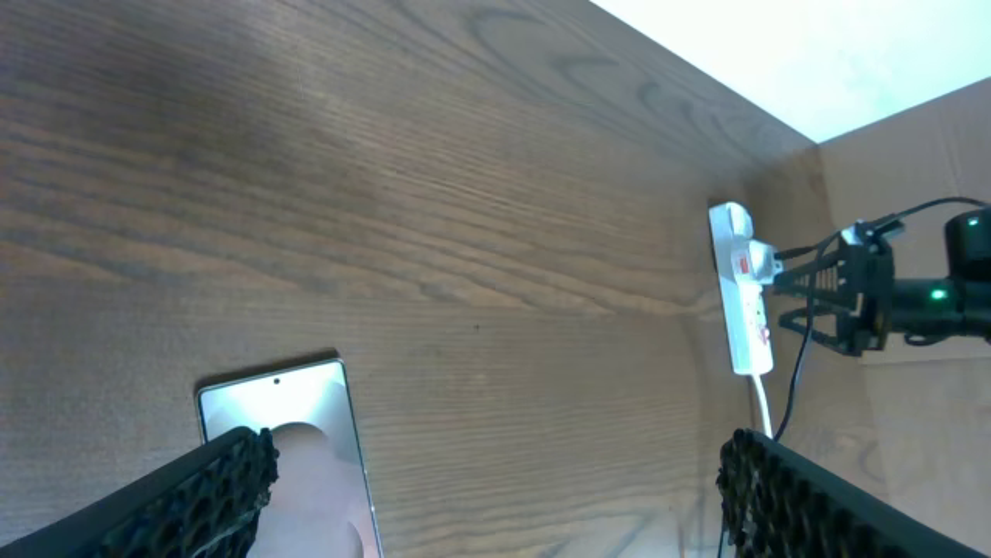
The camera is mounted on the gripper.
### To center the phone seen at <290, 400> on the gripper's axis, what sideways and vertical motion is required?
11.4 cm to the left, 10.8 cm down

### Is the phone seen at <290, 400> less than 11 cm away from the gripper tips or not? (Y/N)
N

